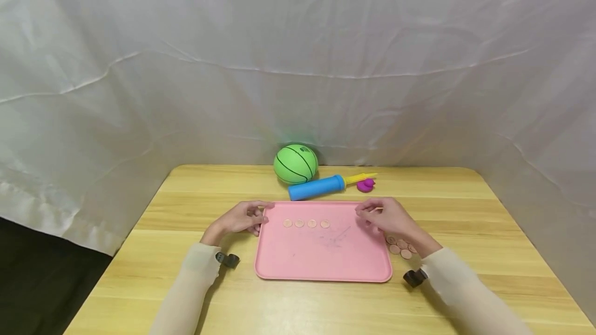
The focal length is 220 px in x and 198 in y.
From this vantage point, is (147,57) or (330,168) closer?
(147,57)

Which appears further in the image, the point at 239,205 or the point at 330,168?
the point at 330,168

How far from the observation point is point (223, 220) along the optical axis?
515 mm

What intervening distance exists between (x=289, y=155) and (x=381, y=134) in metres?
0.260

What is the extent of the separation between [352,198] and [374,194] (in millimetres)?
71

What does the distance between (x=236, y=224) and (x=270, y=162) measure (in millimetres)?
298

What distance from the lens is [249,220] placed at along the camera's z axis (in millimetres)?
541

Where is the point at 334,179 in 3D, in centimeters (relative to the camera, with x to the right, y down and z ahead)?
(11.2, 3.9, 65.7)

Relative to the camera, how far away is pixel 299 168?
2.026 feet

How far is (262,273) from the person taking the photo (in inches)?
19.89

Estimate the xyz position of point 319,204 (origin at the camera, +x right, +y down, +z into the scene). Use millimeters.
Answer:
(66, 119, 645)

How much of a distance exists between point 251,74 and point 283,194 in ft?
1.212

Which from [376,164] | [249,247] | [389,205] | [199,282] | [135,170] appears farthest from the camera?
[376,164]

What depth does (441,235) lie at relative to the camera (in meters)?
0.565

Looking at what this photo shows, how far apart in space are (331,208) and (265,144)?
0.962ft

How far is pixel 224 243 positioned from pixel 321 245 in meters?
0.247

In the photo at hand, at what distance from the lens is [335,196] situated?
66.5 cm

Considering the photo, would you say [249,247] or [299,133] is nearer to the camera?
[249,247]

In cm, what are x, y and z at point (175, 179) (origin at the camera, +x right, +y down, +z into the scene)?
(-40.0, 4.5, 72.8)

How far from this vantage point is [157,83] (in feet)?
1.648

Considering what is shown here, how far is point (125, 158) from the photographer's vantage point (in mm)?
580

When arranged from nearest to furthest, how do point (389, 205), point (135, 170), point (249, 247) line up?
point (389, 205) → point (249, 247) → point (135, 170)

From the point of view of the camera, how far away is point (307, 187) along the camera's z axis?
25.48 inches
